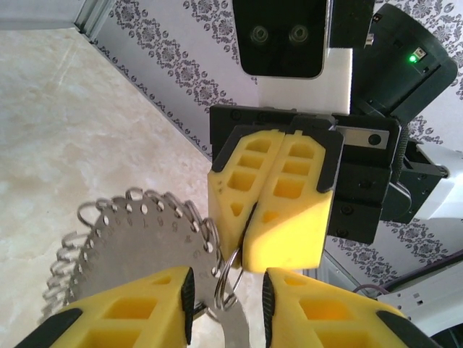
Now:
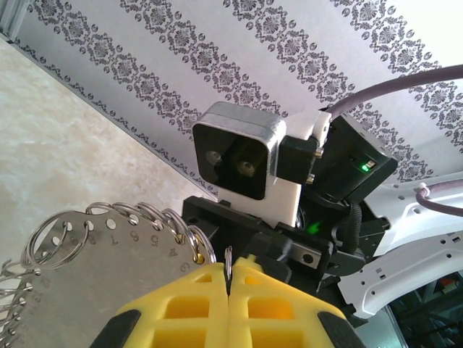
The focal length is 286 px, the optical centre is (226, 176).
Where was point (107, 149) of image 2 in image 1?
[165, 148]
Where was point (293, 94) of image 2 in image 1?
hidden
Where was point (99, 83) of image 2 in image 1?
[162, 85]
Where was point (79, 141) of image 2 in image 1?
[142, 138]
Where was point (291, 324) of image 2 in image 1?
on the gripper
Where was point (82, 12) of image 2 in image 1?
[156, 19]
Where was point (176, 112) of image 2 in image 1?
hidden
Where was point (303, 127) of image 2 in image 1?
moved
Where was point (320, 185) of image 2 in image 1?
moved
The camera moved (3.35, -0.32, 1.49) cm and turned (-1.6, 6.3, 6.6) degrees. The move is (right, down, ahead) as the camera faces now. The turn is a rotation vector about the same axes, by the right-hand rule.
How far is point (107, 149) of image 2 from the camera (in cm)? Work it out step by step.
In image 1: (165, 148)
Lens distortion: small
Corrected for the turn = (165, 148) rotated by (1.6, -6.3, -6.6) degrees = (128, 148)
Shift in x = 128 − 107 = 21 px
Pixels from centre = 128 − 226 = -98 px
Depth = (focal length × move right − pixels from centre × move ahead) / shift = (286 × 3.35 − (-98) × 1.49) / 21 = (958.1 − (-146.02)) / 21 = 1104.12 / 21 = 52.6 cm
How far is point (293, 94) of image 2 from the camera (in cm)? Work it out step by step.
In image 1: hidden, so can't triangulate
Depth ≈ 61.3 cm
